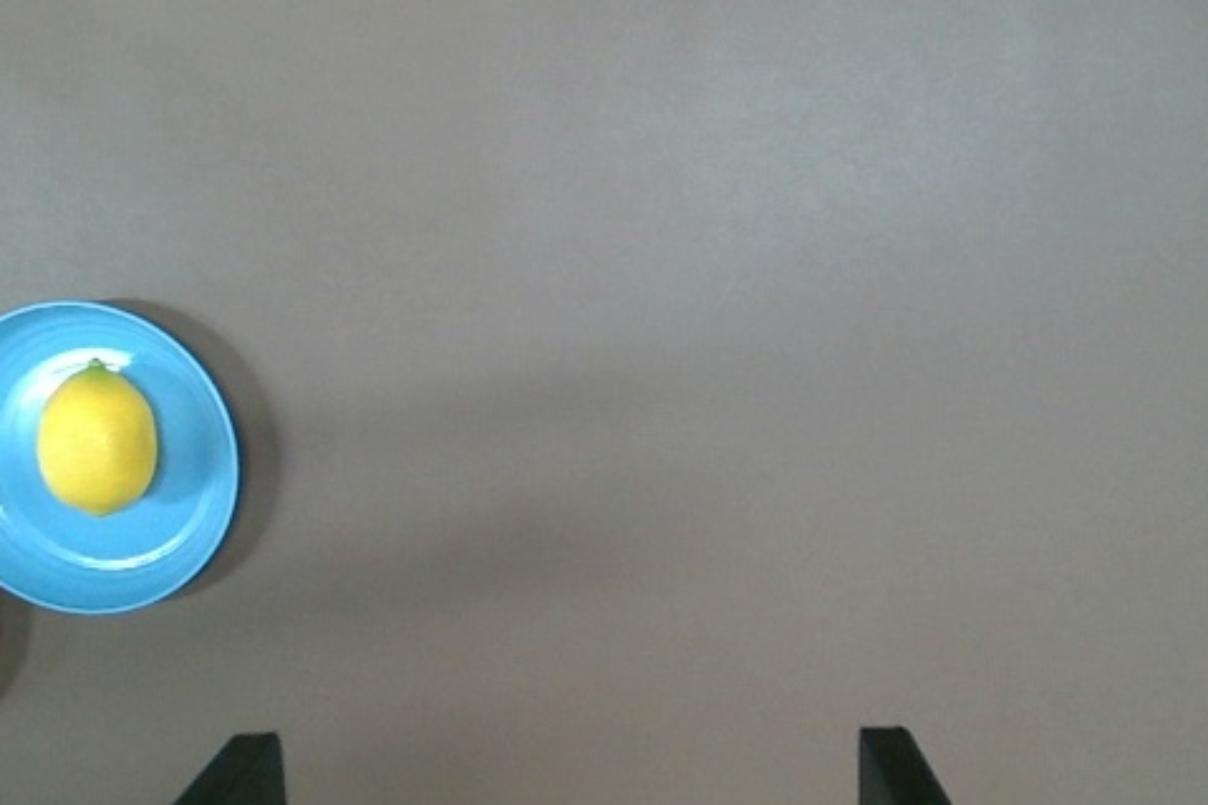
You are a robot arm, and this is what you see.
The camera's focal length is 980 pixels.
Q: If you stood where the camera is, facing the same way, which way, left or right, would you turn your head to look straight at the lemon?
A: left
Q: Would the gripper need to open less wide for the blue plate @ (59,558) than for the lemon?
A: no
